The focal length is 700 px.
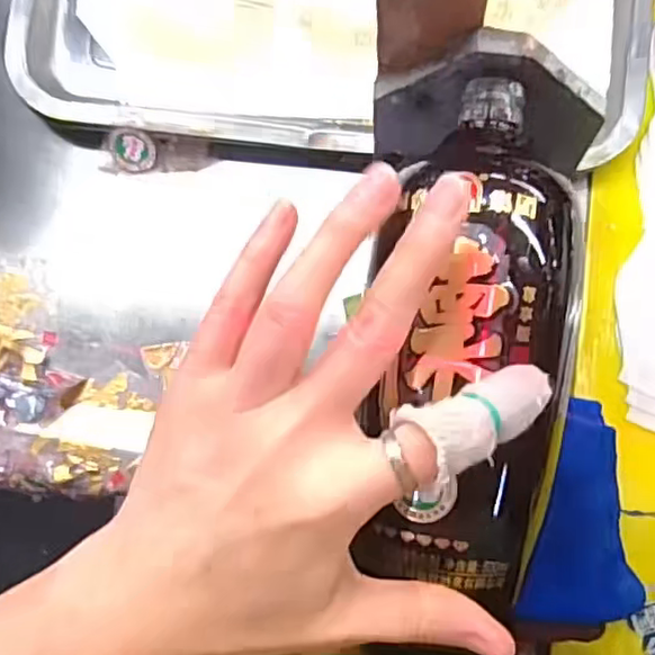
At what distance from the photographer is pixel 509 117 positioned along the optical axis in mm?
277

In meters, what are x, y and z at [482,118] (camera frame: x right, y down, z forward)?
(0.061, -0.080, 0.277)

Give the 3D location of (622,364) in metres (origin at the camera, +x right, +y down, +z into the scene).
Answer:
(0.157, 0.021, 0.361)

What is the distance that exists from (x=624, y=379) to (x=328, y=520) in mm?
216

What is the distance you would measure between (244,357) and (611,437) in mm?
198

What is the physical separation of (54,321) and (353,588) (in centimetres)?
24.8

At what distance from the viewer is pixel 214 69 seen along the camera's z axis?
16.47 inches

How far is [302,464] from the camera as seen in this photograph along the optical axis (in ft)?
0.70

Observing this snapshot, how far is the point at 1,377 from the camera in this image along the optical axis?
1.257 ft

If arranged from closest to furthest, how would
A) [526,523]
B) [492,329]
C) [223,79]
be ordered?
[492,329]
[526,523]
[223,79]

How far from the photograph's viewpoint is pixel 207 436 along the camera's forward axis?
22.3cm

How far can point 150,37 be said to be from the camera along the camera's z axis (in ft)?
1.39

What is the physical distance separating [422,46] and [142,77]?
20.1 cm

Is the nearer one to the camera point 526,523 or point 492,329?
point 492,329

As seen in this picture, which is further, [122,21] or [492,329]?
[122,21]

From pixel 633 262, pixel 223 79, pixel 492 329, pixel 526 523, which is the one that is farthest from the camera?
pixel 223 79

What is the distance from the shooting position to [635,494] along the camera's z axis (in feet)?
1.13

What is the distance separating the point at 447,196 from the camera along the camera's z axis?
0.701 feet

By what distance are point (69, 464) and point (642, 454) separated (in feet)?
0.99

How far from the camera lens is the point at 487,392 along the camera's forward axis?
222mm

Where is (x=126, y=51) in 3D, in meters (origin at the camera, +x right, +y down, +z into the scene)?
(-0.115, -0.157, 0.424)

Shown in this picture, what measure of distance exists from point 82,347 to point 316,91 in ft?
0.64

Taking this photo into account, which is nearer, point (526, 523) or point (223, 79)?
point (526, 523)
